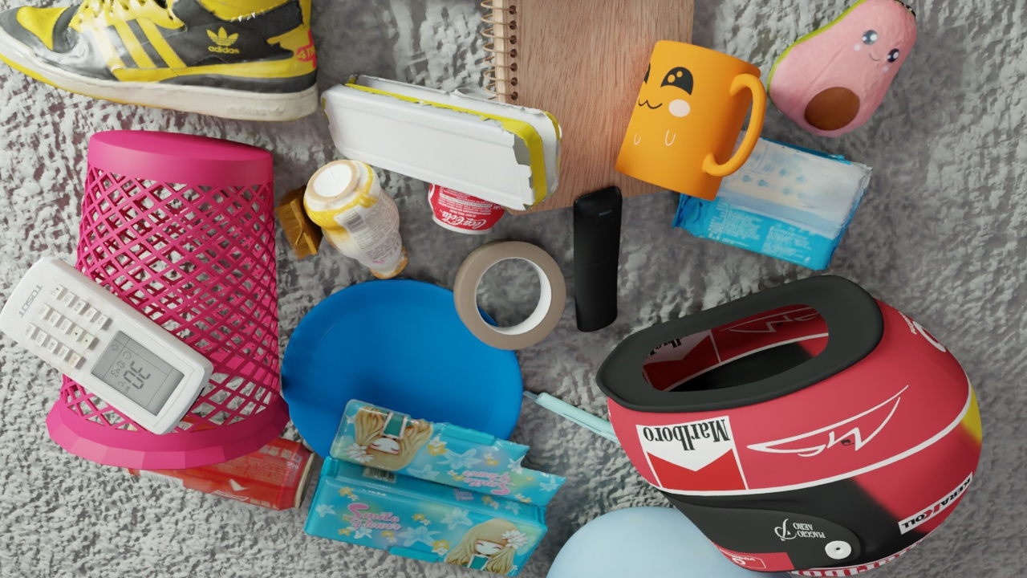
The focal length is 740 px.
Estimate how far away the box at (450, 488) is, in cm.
70.8
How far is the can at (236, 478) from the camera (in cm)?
70.7
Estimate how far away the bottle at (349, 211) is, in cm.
60.1
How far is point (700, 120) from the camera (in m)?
0.49
